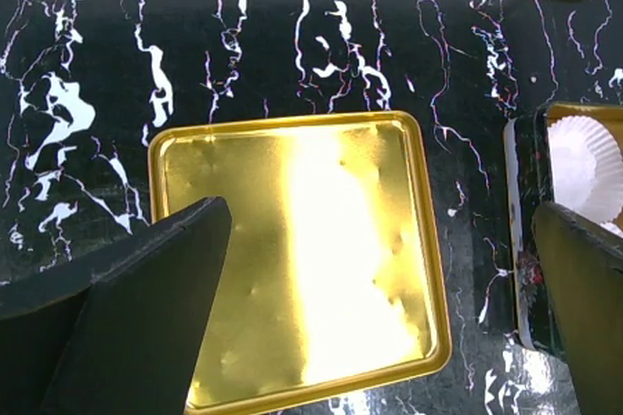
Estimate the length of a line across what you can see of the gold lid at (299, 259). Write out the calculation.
Real span ≈ 18.0 cm
Edges: (278, 118), (321, 398)
Span in pixels = √((321 - 278)² + (398 - 118)²) = 283 px
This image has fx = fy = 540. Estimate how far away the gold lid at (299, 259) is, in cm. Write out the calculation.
Distance = focal length × real span / span in pixels = 540 × 18.0 / 283 = 34.3 cm
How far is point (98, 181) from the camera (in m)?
0.321
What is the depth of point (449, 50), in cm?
40.4
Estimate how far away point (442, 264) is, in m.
0.375
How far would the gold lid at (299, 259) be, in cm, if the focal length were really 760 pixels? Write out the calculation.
Distance = focal length × real span / span in pixels = 760 × 18.0 / 283 = 48.3 cm
